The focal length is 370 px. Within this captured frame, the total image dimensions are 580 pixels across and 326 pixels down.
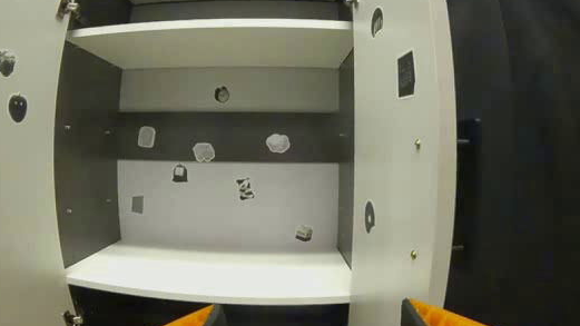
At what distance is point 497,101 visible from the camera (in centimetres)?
105.9

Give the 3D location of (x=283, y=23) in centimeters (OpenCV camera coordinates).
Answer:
(-1.2, -24.0, 50.7)

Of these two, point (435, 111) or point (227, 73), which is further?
point (227, 73)

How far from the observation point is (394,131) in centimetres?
33.1

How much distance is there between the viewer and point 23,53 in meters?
0.373

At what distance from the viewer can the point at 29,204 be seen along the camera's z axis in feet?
1.316

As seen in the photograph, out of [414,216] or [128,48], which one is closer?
[414,216]

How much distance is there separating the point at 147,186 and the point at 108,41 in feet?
1.178

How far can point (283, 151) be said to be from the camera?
74.5 cm

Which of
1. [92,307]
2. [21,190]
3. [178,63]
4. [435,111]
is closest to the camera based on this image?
[435,111]

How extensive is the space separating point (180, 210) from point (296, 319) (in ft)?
1.208

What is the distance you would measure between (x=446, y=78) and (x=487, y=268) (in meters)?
1.088

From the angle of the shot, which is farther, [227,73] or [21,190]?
[227,73]

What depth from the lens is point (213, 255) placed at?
0.667 m

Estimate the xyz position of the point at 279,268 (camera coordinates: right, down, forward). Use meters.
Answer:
(-0.018, 0.209, 0.596)

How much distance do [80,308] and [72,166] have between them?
11.21 inches

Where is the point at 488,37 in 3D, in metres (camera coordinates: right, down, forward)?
(0.708, -0.504, 1.061)

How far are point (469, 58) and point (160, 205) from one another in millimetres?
1068

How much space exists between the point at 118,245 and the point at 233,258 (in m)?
0.253

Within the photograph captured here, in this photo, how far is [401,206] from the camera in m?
0.307

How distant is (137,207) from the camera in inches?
28.89

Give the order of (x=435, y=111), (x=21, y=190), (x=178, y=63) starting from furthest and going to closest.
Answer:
1. (x=178, y=63)
2. (x=21, y=190)
3. (x=435, y=111)

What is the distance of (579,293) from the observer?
0.681m
